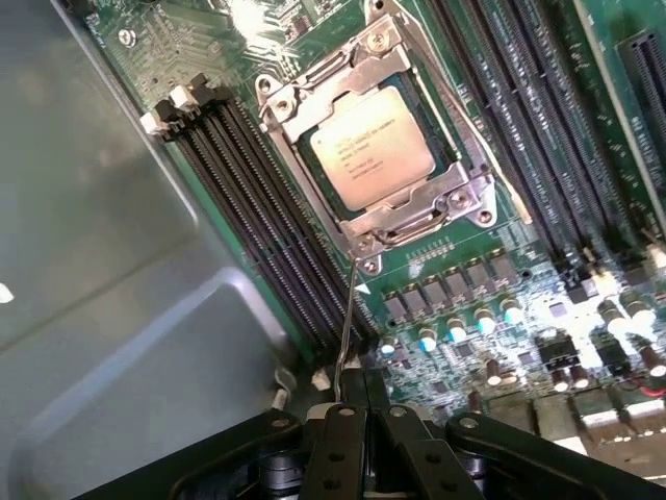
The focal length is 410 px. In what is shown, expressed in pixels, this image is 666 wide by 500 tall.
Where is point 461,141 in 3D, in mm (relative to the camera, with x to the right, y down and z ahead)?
(51, -45, 162)

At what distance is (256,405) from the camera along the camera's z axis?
7.59 inches

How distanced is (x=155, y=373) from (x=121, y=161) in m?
0.09

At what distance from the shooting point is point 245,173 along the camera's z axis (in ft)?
0.63

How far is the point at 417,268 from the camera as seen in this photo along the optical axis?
0.19 meters

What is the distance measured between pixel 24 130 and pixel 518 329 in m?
0.22

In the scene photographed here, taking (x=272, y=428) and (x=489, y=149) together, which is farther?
(x=489, y=149)

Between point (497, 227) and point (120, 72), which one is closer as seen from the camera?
point (497, 227)

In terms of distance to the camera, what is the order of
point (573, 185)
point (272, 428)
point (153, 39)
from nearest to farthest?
point (272, 428), point (573, 185), point (153, 39)

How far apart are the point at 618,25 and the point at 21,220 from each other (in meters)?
0.21

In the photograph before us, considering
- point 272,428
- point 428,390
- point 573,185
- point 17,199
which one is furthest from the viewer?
point 428,390

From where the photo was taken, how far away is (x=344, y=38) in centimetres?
16.2

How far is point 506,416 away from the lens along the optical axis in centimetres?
19.6

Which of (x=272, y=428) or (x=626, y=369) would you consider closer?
(x=272, y=428)

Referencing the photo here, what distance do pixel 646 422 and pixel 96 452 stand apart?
0.693 feet

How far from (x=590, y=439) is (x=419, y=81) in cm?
17.0

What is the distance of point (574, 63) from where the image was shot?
0.14 meters

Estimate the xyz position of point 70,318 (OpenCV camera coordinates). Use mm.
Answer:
(-86, 21, 134)

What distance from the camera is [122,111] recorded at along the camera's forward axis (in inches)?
7.57

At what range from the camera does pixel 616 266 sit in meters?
0.15

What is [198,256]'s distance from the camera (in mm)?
197

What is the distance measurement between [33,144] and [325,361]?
15.7 centimetres

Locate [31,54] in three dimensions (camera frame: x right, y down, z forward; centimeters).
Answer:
(-12.0, -8.0, 16.2)
